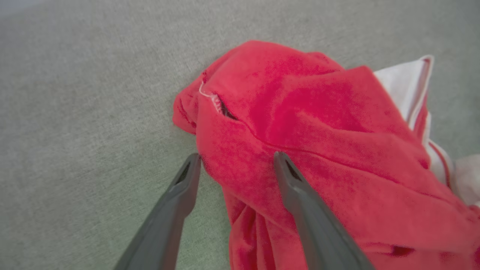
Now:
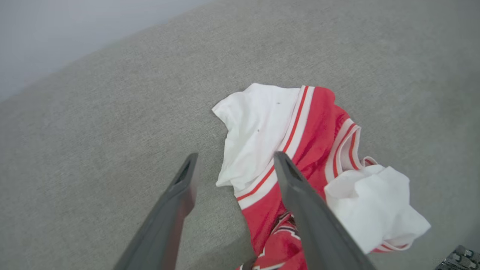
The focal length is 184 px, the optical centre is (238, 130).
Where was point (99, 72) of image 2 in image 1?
[37, 35]
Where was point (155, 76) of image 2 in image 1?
[120, 48]
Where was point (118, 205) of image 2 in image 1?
[48, 246]
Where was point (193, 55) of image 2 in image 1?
[180, 22]
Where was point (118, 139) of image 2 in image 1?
[53, 142]
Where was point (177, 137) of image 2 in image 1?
[146, 146]
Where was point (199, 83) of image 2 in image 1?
[187, 64]
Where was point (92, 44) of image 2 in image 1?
out of view
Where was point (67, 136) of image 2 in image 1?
out of view
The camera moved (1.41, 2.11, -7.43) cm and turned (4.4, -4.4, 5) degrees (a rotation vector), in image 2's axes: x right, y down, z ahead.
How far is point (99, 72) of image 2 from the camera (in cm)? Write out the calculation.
Match in image 1: (37, 35)
Lens distortion: too large to triangulate
Depth by eye ~ 25.0 cm
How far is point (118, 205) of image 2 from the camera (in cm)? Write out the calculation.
Match in image 1: (48, 246)
Lens distortion: too large to triangulate
Depth by eye ~ 19.9 cm
